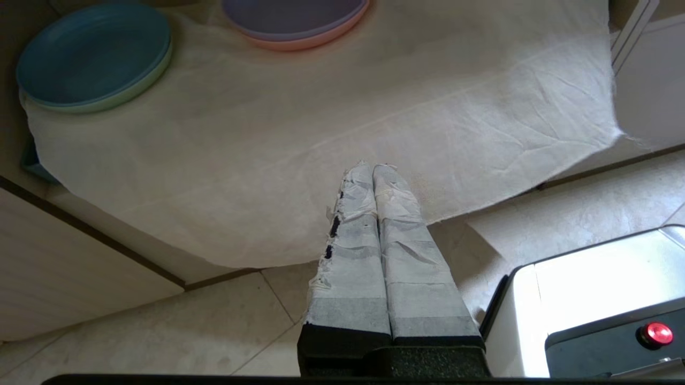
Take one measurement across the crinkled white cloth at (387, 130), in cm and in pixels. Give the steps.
Real size ≈ 74.7 cm
Edge pixels: (36, 140), (616, 125)
Size in the image = √((616 − 36)² + (140 − 125)²) = 580 px
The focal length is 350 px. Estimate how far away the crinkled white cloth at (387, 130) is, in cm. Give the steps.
Depth = focal length × real size / size in the image = 350 × 74.7 / 580 = 45.1 cm
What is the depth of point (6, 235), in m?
0.46
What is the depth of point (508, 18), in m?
0.42
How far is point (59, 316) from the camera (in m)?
0.70
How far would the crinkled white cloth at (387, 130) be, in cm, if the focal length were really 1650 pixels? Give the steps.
Depth = focal length × real size / size in the image = 1650 × 74.7 / 580 = 212.5 cm
